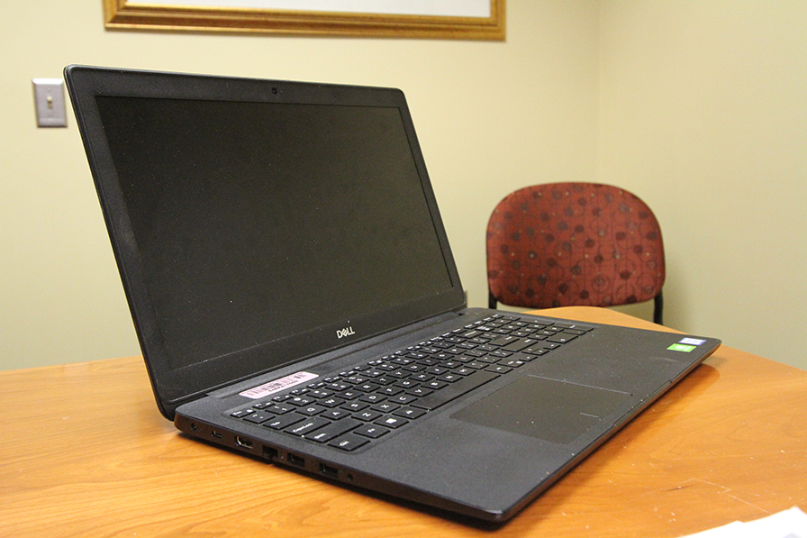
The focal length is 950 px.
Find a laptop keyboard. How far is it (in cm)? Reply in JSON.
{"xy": [408, 381], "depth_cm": 67.8}
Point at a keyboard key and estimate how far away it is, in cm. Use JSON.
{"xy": [454, 390], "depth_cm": 66.1}
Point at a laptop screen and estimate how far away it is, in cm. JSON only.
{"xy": [260, 217], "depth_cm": 75.5}
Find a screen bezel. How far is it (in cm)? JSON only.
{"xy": [127, 247], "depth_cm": 66.2}
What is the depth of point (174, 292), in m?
0.679
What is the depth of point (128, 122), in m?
0.689
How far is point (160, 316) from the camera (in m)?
0.668
